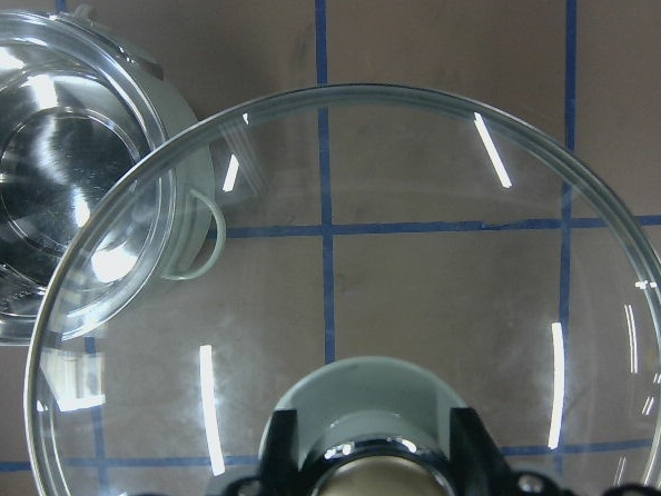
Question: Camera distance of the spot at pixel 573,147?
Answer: Around 0.495 m.

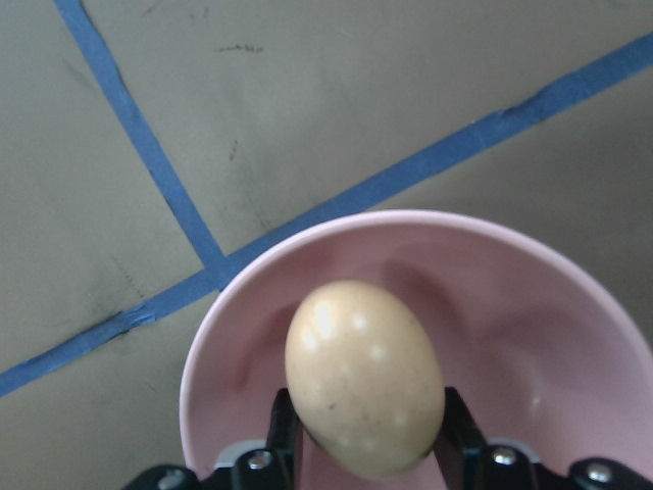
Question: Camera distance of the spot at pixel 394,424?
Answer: Around 0.134 m.

